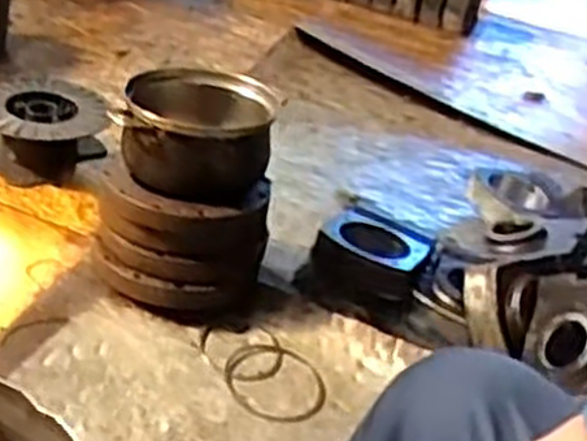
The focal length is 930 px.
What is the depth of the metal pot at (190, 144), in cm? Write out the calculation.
Endpoints: (120, 135), (271, 135)
True size ≈ 22.1 cm
Size in pixels = 271 − 120 = 151 px
Depth = focal length × true size ÷ size in pixels = 930 × 22.1 ÷ 151 = 136.1 cm
